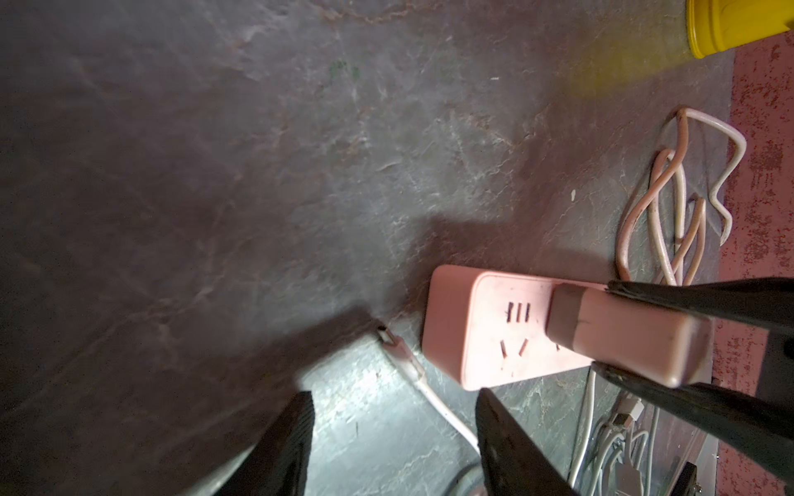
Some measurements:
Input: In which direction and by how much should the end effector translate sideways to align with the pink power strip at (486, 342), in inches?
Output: right 1.4
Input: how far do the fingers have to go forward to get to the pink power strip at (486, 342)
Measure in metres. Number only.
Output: 0.018
